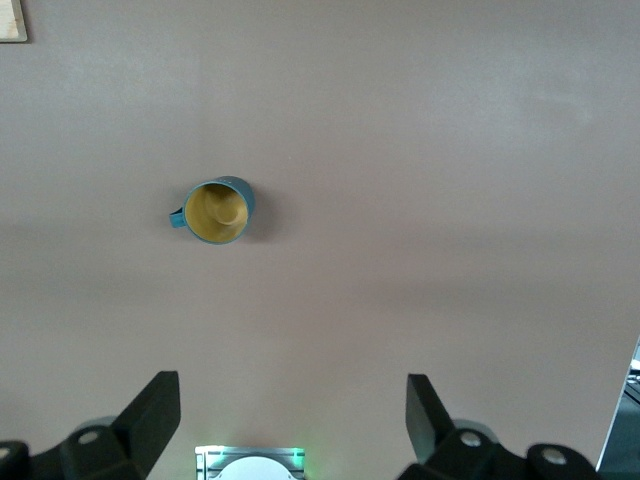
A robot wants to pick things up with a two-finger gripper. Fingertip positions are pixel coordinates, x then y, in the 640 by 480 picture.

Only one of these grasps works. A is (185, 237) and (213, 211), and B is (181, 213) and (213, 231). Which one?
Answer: A

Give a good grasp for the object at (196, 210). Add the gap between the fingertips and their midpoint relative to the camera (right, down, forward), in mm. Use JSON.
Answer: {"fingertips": [[202, 251], [229, 220]], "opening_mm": 58, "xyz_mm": [-144, -7, 524]}

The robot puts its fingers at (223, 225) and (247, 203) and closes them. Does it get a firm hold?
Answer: No

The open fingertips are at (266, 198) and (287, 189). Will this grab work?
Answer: No

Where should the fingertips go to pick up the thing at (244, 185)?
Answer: [[230, 201], [257, 185]]

